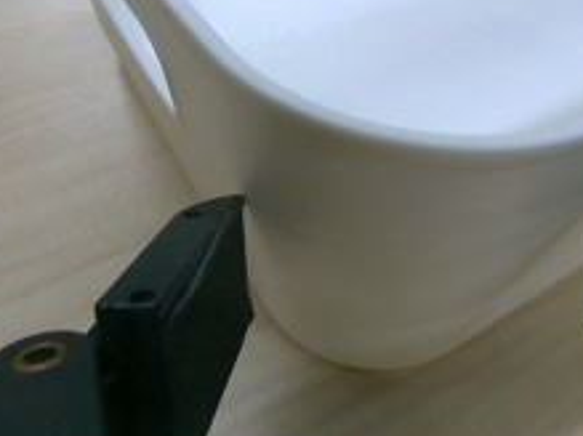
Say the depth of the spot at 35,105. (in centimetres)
20.6 cm

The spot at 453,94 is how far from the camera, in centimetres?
19.5 cm

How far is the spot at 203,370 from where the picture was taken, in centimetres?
7.9 cm

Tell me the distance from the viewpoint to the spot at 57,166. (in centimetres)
19.0 cm

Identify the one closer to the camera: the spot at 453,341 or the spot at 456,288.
the spot at 456,288

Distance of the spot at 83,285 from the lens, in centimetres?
16.6 cm

